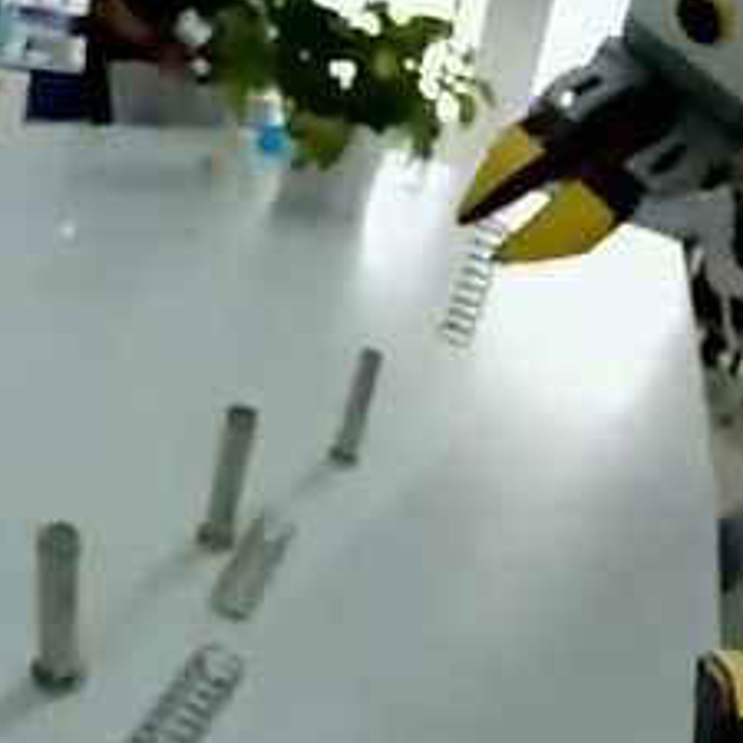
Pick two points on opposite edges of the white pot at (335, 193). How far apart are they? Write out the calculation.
Real span ≈ 11.6 cm
Opposite edges: (291, 162), (375, 183)
Apparent span = √((375 - 291)² + (183 - 162)²) = 87 px
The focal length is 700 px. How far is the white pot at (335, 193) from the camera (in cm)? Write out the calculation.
Depth = focal length × real span / apparent span = 700 × 11.6 / 87 = 93.3 cm
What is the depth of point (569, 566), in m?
0.296
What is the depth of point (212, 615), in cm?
22.9
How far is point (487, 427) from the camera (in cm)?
41.8
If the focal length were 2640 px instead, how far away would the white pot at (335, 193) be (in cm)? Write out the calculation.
Depth = focal length × real span / apparent span = 2640 × 11.6 / 87 = 352.0 cm
